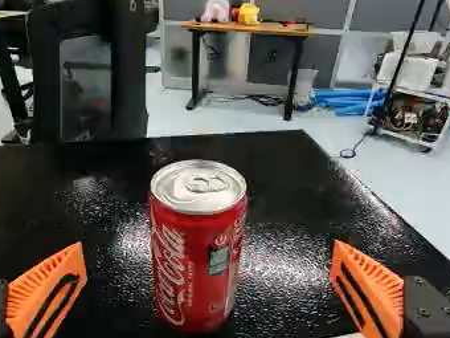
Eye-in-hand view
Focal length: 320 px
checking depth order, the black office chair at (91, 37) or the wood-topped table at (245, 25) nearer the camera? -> The black office chair.
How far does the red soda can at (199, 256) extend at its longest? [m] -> 0.12 meters.
